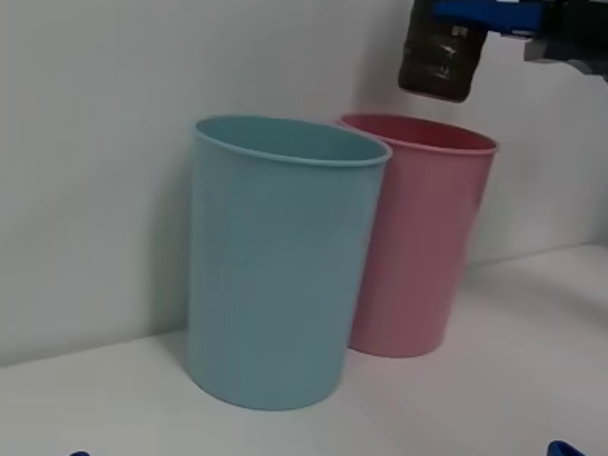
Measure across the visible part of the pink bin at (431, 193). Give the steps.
Actual span ≈ 24.5 cm
Edge pixels: (419, 119), (419, 355)
Span in the image = 355 - 119 = 236 px
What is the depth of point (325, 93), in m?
0.606
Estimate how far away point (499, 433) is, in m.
0.497
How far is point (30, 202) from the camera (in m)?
0.478
